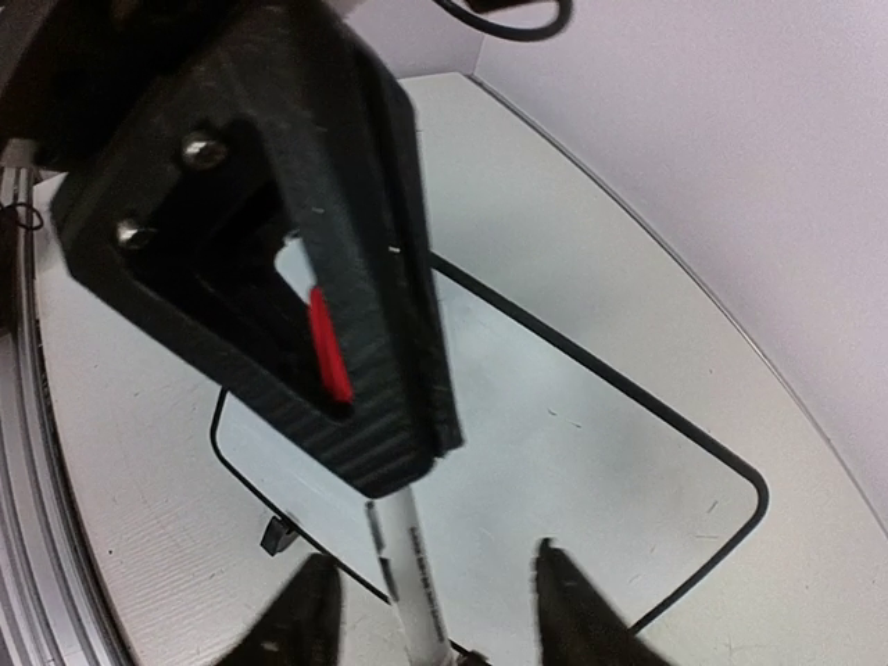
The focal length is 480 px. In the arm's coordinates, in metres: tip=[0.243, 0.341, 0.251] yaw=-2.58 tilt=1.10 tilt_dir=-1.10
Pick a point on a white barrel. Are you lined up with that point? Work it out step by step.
White barrel: pixel (405, 562)
Going straight down, the gripper lands at: (444, 572)
Error right in the picture: about -0.009 m
Error up in the picture: about 0.001 m
Picture right, in the arm's axes = (cos(yaw), sin(yaw)) = (cos(-2.58), sin(-2.58)) = (-0.846, -0.533)
Picture up, in the arm's axes = (-sin(yaw), cos(yaw)) = (0.533, -0.846)
Move = error right * picture right + error up * picture up = -0.009 * (-0.846, -0.533) + 0.001 * (0.533, -0.846) = (0.008, 0.004) m
Target = tip + move = (0.243, 0.341) + (0.008, 0.004) = (0.251, 0.345) m
Length of the move = sqrt(0.008^2 + 0.004^2) = 0.009 m
Lined up (within 0.02 m)? 0.009 < 0.02, so yes
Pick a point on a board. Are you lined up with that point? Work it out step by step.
Board: pixel (583, 416)
Going straight down, the gripper lands at: (444, 572)
Error right in the picture: about 0.081 m
Error up in the picture: about 0.079 m
Picture right, in the arm's axes = (cos(yaw), sin(yaw)) = (cos(-2.58), sin(-2.58)) = (-0.846, -0.533)
Picture up, in the arm's axes = (-sin(yaw), cos(yaw)) = (0.533, -0.846)
Move = error right * picture right + error up * picture up = 0.081 * (-0.846, -0.533) + 0.079 * (0.533, -0.846) = (-0.026, -0.110) m
Target = tip + move = (0.243, 0.341) + (-0.026, -0.110) = (0.217, 0.231) m
Length of the move = sqrt((-0.026)^2 + (-0.110)^2) = 0.113 m
Lined up (within 0.02 m)? 0.113 >= 0.02, so no
